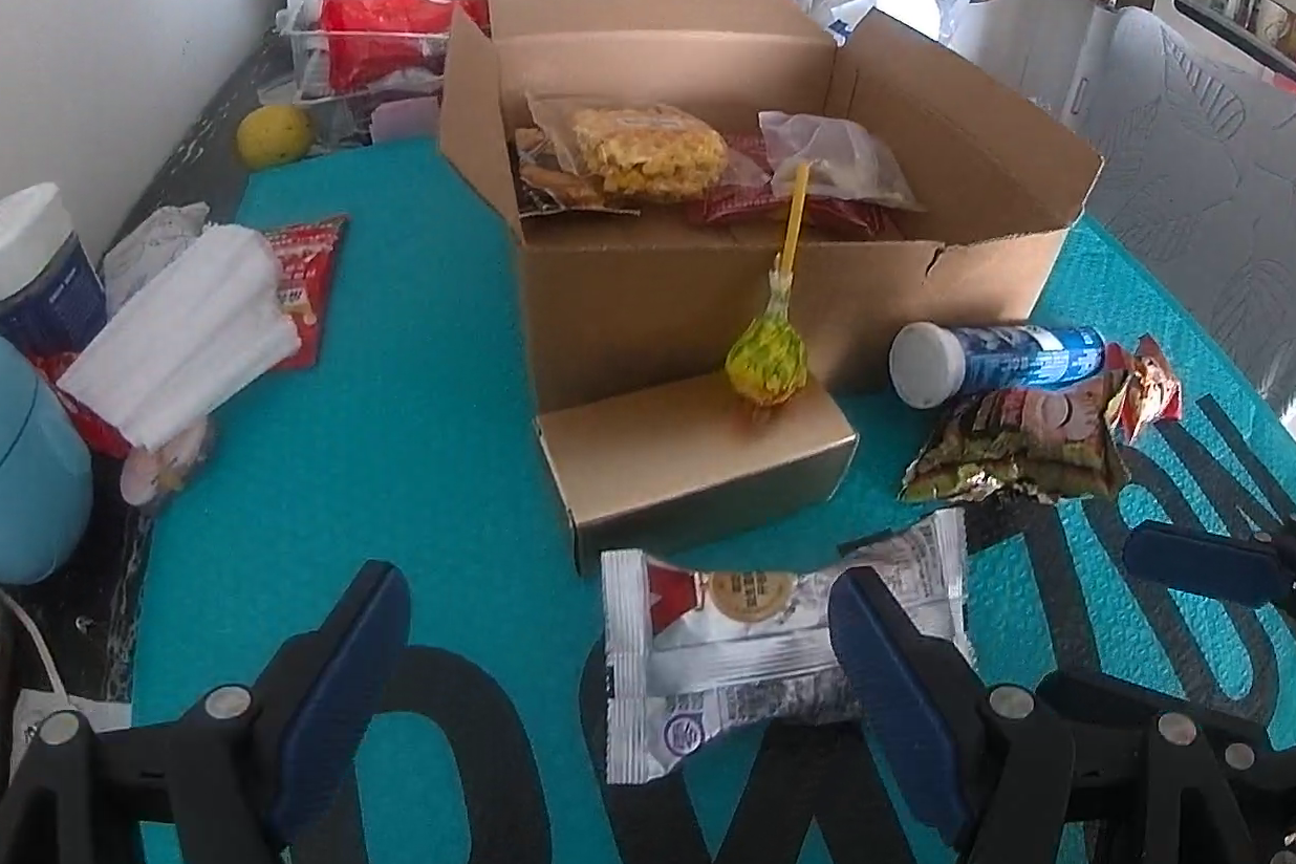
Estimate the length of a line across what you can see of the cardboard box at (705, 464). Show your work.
Actual span ≈ 5.2 cm
Edge pixels: (684, 382), (723, 534)
Span in pixels = sqrt((723 - 684)^2 + (534 - 382)^2) = 157 px
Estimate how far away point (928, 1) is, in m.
0.492
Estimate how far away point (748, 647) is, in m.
0.153
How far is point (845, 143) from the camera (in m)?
0.309
